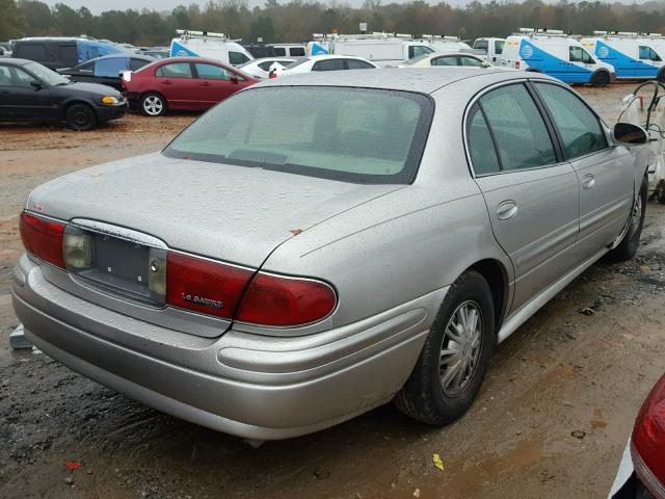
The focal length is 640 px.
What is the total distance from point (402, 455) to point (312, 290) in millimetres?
1056

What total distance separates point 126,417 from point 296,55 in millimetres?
27525

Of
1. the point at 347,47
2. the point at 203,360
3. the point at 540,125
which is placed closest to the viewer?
the point at 203,360

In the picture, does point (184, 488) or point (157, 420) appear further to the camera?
point (157, 420)

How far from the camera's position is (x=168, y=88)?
1562 cm

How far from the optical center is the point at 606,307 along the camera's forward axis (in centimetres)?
438

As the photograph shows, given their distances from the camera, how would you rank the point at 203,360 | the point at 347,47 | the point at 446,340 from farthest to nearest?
1. the point at 347,47
2. the point at 446,340
3. the point at 203,360

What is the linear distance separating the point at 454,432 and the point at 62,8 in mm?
81389

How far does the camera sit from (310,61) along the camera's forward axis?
55.5 feet

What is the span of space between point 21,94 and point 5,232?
8.15 meters

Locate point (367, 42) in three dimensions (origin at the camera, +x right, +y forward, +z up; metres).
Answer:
(1.32, 24.41, 7.86)

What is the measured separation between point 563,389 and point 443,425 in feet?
2.61

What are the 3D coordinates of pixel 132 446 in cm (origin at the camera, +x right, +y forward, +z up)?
(-86, 278, -85)

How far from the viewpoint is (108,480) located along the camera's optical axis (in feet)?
8.40

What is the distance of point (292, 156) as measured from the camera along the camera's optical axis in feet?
9.73

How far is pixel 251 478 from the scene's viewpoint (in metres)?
2.60

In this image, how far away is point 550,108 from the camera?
3789mm

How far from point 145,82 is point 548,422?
14442 mm

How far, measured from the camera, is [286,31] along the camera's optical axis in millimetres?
72188

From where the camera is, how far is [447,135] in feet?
9.35

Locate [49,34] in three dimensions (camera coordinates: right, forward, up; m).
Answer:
(-30.78, 70.00, 23.33)

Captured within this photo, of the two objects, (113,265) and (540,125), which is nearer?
(113,265)
